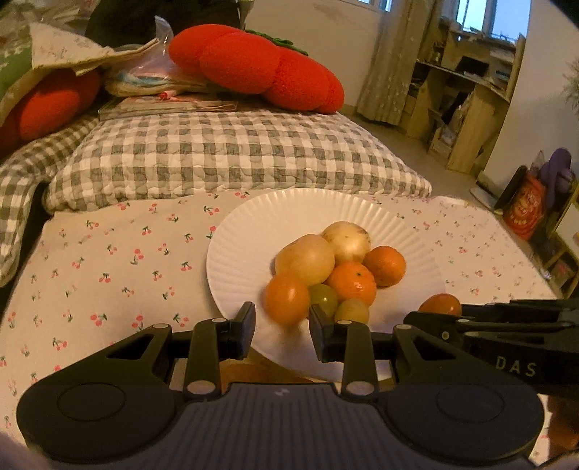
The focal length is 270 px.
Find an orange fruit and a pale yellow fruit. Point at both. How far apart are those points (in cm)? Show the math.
Orange fruit: at (350, 280), depth: about 20.6 cm
Pale yellow fruit: at (308, 256), depth: about 20.7 cm
Offset in the image plane: about 3.8 cm
Depth offset = 20.7 - 20.6 = 0.1 cm
Total distance = sqrt(offset in the image plane^2 + depth offset^2) = sqrt(3.8^2 + 0.1^2) = 3.8 cm
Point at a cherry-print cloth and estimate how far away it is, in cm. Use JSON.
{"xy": [103, 274], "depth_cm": 21.9}
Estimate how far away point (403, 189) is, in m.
0.409
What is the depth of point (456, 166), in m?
1.587
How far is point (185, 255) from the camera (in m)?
0.254
